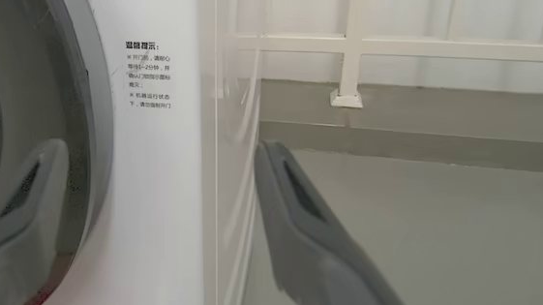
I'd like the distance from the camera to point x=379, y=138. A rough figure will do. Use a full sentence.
From the lens, point x=379, y=138 is about 1.2 m away.
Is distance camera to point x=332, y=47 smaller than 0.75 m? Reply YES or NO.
NO
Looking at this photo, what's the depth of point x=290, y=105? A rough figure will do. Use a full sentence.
From where the picture was taken, point x=290, y=105 is about 1.3 m away.
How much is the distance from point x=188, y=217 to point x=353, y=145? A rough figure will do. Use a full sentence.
The distance separating point x=188, y=217 and point x=353, y=145 is roughly 0.9 m.
